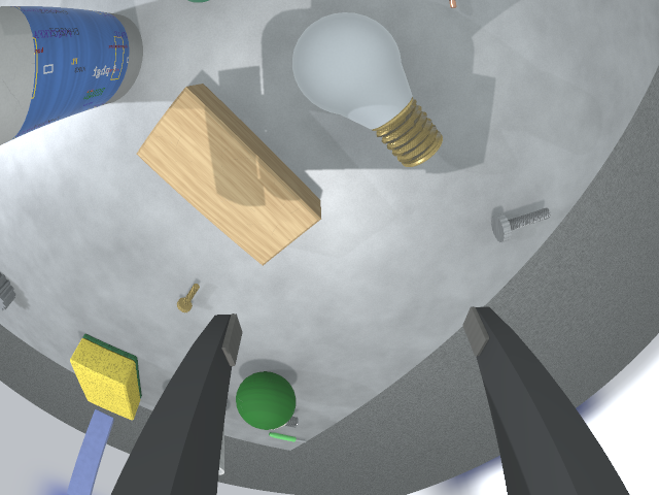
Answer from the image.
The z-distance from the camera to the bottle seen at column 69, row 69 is 7.0 centimetres.
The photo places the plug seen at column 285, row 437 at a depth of 35.9 centimetres.
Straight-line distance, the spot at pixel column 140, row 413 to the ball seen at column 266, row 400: 252.9 centimetres.
